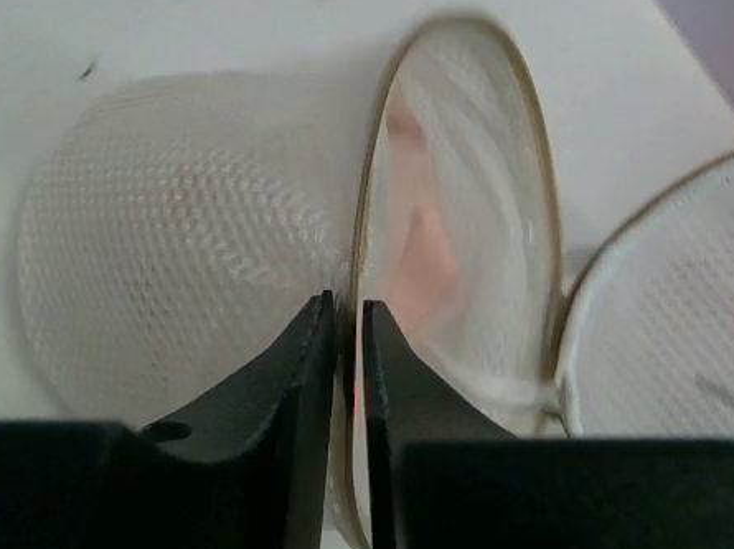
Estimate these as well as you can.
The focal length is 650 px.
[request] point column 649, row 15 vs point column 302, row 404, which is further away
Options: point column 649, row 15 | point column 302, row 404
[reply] point column 649, row 15
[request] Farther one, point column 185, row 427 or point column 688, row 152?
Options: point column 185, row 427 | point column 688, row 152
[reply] point column 688, row 152
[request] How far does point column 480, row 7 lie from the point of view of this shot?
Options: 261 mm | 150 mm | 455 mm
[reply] 455 mm
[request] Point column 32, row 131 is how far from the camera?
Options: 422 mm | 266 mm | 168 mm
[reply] 266 mm
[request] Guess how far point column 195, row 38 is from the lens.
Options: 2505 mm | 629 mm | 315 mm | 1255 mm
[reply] 315 mm
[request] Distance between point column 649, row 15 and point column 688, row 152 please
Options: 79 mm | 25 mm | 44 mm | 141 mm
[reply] 141 mm
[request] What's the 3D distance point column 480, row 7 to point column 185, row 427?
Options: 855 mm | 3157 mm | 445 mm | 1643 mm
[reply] 445 mm
